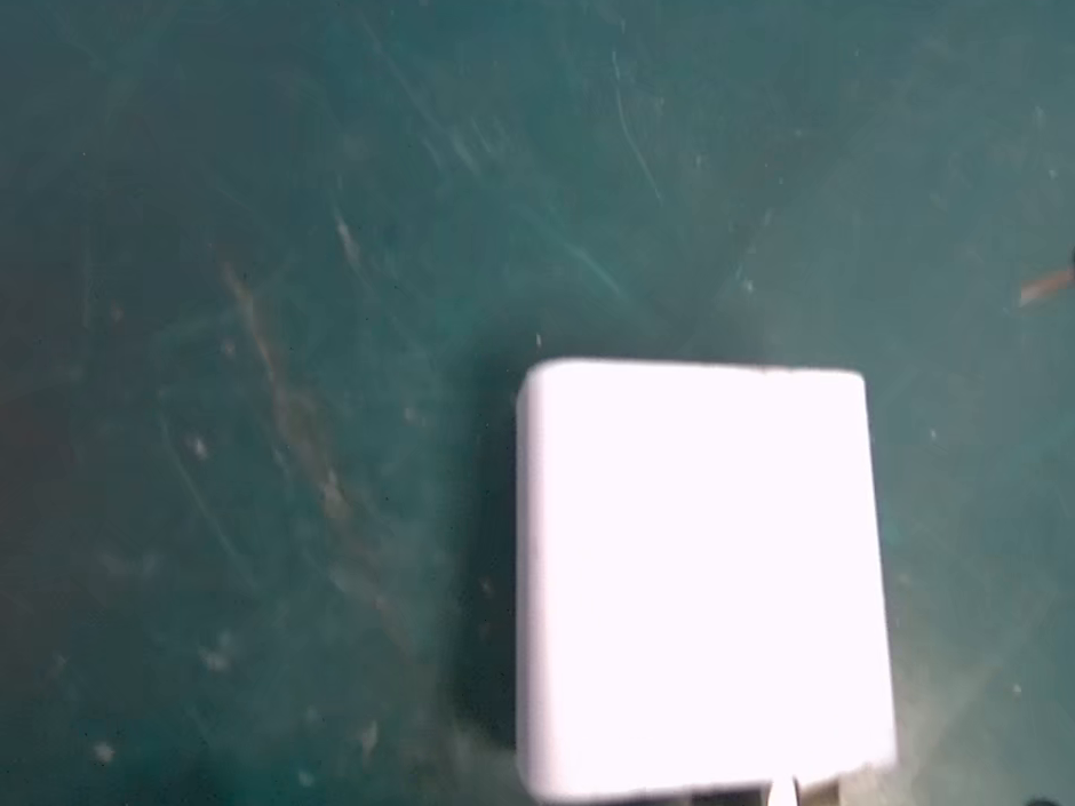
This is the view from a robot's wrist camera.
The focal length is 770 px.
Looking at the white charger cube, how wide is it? 48mm
